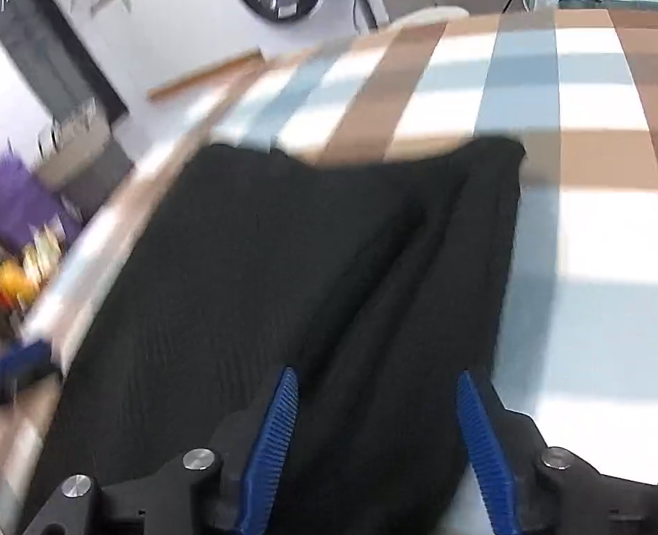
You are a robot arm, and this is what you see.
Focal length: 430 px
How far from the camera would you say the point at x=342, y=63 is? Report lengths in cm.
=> 46.9 cm, roughly.
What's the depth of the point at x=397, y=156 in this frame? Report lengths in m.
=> It's roughly 0.298 m from the lens.
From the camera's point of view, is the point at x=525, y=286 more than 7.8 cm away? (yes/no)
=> yes
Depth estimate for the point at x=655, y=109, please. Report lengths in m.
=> Roughly 0.222 m.
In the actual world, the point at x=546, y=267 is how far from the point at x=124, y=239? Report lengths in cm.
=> Looks like 38.8 cm.
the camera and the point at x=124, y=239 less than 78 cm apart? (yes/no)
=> yes
